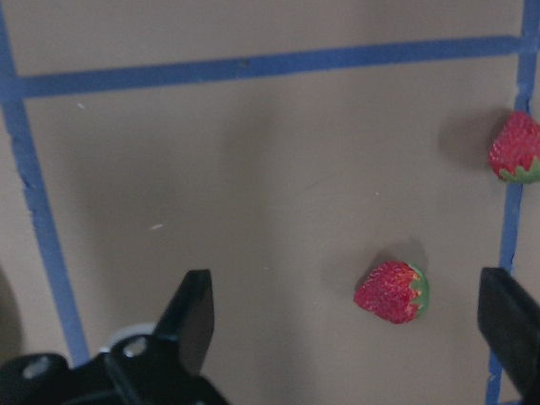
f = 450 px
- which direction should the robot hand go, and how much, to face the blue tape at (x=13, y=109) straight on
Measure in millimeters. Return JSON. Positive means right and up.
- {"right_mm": -140, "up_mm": 59}
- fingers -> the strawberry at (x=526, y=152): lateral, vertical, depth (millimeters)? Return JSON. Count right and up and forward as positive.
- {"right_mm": 87, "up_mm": 38, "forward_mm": 58}
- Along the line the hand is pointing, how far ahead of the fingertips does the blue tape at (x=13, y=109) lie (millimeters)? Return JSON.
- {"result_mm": 40}
